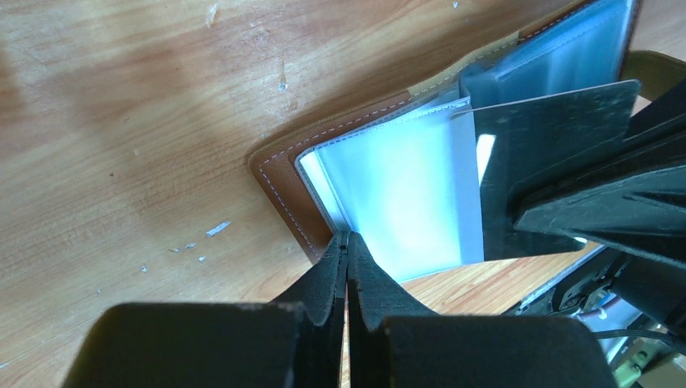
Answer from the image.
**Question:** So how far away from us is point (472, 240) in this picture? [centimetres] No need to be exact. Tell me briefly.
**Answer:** The camera is 15 cm from point (472, 240).

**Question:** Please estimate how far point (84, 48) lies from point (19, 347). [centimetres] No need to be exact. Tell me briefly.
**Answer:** About 10 cm apart.

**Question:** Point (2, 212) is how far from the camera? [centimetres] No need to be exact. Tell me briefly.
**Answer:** I'd estimate 9 cm.

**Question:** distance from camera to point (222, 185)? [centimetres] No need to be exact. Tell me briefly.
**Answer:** Close to 11 cm.

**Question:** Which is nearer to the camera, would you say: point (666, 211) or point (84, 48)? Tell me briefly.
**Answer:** Point (84, 48).

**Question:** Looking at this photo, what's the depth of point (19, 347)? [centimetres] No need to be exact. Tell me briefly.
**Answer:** 11 cm from the camera.

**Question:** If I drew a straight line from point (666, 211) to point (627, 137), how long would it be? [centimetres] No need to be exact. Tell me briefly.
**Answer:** Roughly 3 cm in a straight line.

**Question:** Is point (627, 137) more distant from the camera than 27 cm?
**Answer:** nope

